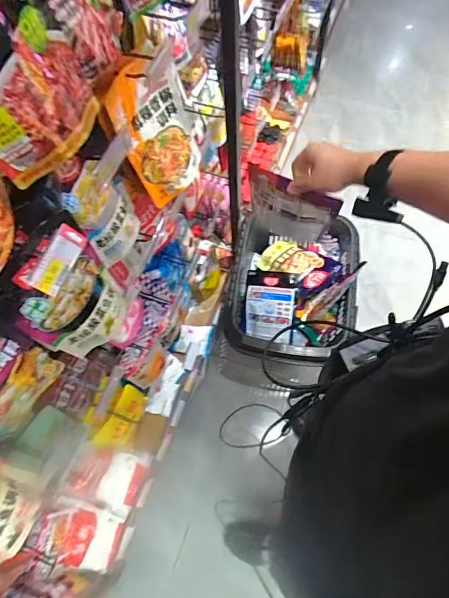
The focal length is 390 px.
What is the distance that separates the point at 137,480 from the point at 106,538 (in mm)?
178

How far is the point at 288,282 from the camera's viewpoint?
4.271 ft

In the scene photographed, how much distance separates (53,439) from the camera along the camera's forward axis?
31.13 inches

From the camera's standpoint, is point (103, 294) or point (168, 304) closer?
point (103, 294)

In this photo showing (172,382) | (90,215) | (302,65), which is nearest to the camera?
(90,215)

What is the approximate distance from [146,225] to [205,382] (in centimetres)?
72.0

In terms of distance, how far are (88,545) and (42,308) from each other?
887 millimetres

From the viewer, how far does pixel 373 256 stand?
1.791m

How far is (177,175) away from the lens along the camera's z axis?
0.842 meters

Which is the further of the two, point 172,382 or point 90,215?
point 172,382

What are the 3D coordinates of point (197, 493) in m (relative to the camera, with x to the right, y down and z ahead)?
(-0.098, 0.699, 1.407)

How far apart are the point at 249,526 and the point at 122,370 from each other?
691 mm

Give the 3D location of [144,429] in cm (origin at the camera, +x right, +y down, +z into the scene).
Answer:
(-27.1, 44.0, 131.9)

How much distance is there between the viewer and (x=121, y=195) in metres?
0.798

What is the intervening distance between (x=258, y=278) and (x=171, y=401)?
0.530m

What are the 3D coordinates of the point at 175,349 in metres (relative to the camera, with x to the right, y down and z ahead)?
(-0.177, 0.183, 1.423)

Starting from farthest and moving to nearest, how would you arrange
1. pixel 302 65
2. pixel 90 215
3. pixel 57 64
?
pixel 302 65
pixel 90 215
pixel 57 64

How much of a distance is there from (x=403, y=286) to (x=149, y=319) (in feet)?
4.228

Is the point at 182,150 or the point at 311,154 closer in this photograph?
the point at 311,154

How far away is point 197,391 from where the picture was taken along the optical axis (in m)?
1.475

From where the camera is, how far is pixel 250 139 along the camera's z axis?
1.546 metres

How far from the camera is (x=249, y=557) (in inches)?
49.83

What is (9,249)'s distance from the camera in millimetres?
505
